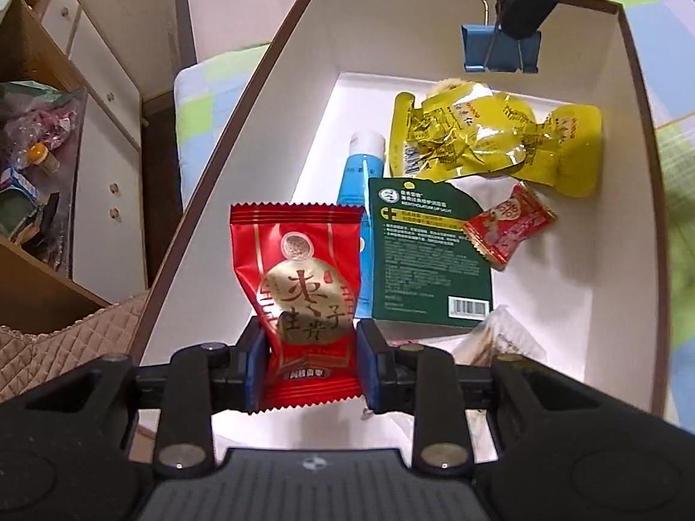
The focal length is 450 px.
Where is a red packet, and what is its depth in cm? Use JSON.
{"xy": [293, 255], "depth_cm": 15.3}
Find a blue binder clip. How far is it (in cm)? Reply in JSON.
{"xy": [490, 51], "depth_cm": 20.3}
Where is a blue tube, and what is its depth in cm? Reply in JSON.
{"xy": [367, 149], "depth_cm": 33.2}
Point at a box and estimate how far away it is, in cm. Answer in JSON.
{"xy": [360, 38], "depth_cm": 36.9}
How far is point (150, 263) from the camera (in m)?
1.172
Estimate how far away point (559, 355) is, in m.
0.254
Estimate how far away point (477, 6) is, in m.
0.300
